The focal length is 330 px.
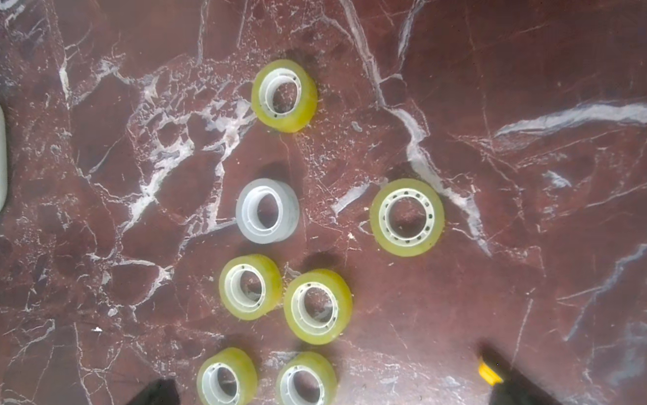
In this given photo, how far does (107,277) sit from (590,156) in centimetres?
40.9

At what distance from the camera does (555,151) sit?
20.3 cm

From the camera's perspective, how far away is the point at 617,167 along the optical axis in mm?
192

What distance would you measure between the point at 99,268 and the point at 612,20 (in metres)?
0.452

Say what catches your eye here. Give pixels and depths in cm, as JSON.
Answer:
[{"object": "lone roll", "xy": [406, 218], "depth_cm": 23.4}, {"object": "red marble table", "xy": [632, 223], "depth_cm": 18.8}]

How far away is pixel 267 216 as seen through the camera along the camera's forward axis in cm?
27.3

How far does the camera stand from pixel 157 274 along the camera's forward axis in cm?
30.9

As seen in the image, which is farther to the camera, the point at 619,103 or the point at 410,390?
the point at 410,390

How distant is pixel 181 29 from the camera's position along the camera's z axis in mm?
308

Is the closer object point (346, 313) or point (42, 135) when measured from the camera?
point (346, 313)

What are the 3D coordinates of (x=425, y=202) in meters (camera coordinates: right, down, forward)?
(0.068, 0.000, 0.218)

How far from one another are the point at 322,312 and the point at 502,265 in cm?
13.2

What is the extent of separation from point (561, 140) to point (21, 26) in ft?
1.796

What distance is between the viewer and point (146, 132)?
12.59 inches

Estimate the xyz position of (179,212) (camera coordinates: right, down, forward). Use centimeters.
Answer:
(-13.0, 0.8, 30.3)

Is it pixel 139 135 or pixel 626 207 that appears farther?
pixel 139 135

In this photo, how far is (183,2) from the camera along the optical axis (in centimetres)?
30.8

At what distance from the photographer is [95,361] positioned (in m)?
0.332
